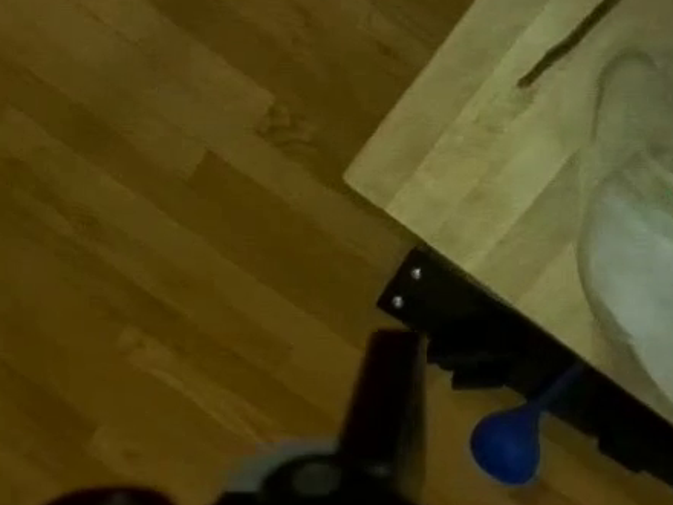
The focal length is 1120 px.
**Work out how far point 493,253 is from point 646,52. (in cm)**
10.6 cm.

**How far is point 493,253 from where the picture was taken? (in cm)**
47.2 cm.

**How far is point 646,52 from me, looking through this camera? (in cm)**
42.4 cm.

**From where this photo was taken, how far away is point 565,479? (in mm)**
1570 mm.

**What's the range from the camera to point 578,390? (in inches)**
47.2 in.

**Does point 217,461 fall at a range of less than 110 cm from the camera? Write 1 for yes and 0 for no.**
0

